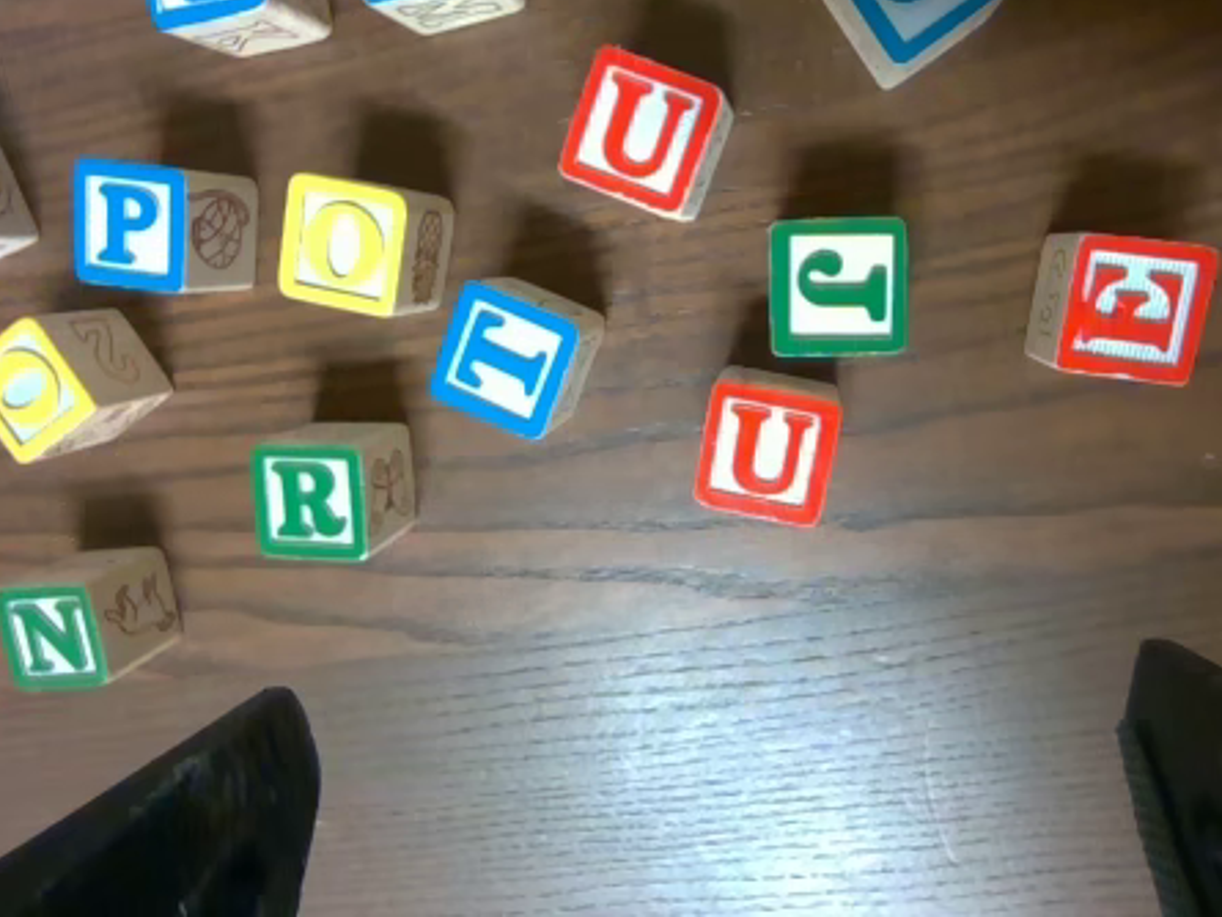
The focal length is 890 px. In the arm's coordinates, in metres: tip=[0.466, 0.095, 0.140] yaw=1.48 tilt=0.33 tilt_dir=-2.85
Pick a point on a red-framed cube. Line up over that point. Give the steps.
Red-framed cube: at (1124, 286)
Going straight down, the gripper lands at: (755, 505)
Gap right in the image ≈ 0.079 m
Gap up in the image ≈ 0.051 m
Image right, in the arm's axes = (cos(yaw), sin(yaw)) = (cos(1.48), sin(1.48)) = (0.091, 0.996)
Image up, in the arm's axes = (-sin(yaw), cos(yaw)) = (-0.996, 0.091)
Move = gap right * image right + gap up * image up = 0.079 * (0.091, 0.996) + 0.051 * (-0.996, 0.091) = (-0.044, 0.083) m
New position = tip + move = (0.466, 0.095) + (-0.044, 0.083) = (0.422, 0.178) m
Distance to move = sqrt((-0.044)^2 + 0.083^2) = 0.094 m
Lined up to begin with (within 0.02 m)? 0.094 >= 0.02, so no
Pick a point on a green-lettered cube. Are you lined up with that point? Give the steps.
Green-lettered cube: at (838, 311)
Going straight down, the gripper lands at: (755, 505)
Gap right in the image ≈ 0.018 m
Gap up in the image ≈ 0.046 m
Image right, in the arm's axes = (cos(yaw), sin(yaw)) = (cos(1.48), sin(1.48)) = (0.091, 0.996)
Image up, in the arm's axes = (-sin(yaw), cos(yaw)) = (-0.996, 0.091)
Move = gap right * image right + gap up * image up = 0.018 * (0.091, 0.996) + 0.046 * (-0.996, 0.091) = (-0.044, 0.022) m
New position = tip + move = (0.466, 0.095) + (-0.044, 0.022) = (0.422, 0.117) m
Distance to move = sqrt((-0.044)^2 + 0.022^2) = 0.049 m
Lined up (within 0.02 m)? 0.049 >= 0.02, so no
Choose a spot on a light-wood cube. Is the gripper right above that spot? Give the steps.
Light-wood cube: at (86, 613)
Going straight down, the gripper lands at: (755, 505)
Gap right in the image ≈ -0.180 m
Gap up in the image ≈ -0.038 m
Image right, in the arm's axes = (cos(yaw), sin(yaw)) = (cos(1.48), sin(1.48)) = (0.091, 0.996)
Image up, in the arm's axes = (-sin(yaw), cos(yaw)) = (-0.996, 0.091)
Move = gap right * image right + gap up * image up = -0.180 * (0.091, 0.996) + (-0.038) * (-0.996, 0.091) = (0.021, -0.183) m
New position = tip + move = (0.466, 0.095) + (0.021, -0.183) = (0.487, -0.088) m
Distance to move = sqrt(0.021^2 + (-0.183)^2) = 0.184 m
Lined up (within 0.02 m)? 0.184 >= 0.02, so no
